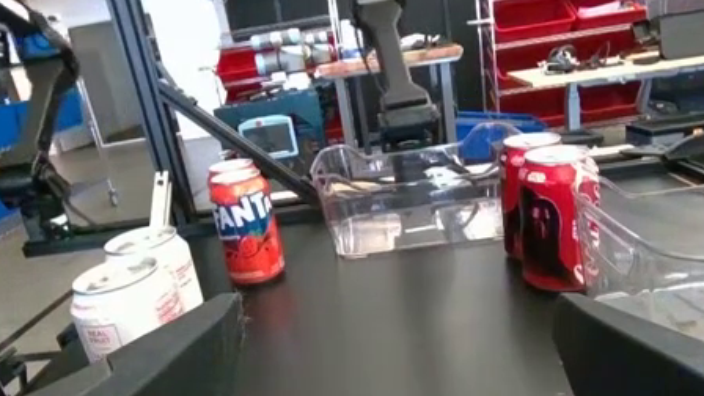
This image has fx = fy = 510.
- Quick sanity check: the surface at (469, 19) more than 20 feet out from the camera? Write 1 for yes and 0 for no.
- 0
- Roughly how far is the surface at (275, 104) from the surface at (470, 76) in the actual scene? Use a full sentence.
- Going straight from the surface at (275, 104) to the surface at (470, 76) covers 5.3 feet.
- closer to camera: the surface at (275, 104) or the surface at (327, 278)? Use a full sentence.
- Of the surface at (275, 104) and the surface at (327, 278), the lower depth value goes to the surface at (327, 278).
